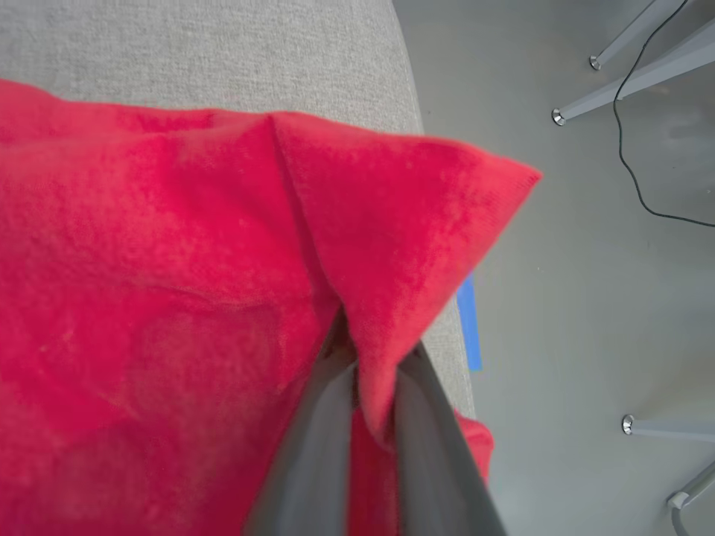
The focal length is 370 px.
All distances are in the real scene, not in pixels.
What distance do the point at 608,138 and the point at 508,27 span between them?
1.294ft

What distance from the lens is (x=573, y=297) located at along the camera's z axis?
847mm

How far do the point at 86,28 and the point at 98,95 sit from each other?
0.112 ft

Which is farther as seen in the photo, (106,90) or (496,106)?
(496,106)

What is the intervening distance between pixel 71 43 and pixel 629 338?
1.116m

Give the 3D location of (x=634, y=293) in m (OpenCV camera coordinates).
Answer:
(0.701, 0.065, 0.915)

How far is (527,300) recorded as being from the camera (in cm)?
79.7

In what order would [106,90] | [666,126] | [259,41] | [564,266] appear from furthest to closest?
[666,126]
[564,266]
[259,41]
[106,90]

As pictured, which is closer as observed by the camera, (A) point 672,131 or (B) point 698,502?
(B) point 698,502

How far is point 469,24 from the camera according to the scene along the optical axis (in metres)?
0.858

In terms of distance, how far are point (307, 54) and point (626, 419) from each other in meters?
1.058

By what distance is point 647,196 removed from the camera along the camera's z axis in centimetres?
97.8

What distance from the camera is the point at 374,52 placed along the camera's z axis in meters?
0.223

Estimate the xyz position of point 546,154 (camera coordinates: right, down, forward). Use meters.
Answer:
(0.456, -0.275, 0.878)

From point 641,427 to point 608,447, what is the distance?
0.095 m

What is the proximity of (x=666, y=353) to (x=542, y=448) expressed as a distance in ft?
1.531

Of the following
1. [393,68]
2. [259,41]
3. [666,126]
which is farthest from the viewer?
[666,126]

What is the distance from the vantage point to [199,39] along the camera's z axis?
0.568ft

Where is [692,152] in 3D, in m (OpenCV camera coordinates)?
(0.997, -0.343, 1.053)

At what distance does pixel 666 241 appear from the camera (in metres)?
0.981

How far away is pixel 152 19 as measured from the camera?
0.542ft

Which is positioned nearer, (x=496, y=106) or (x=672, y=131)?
(x=496, y=106)

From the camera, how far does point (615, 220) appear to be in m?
0.929
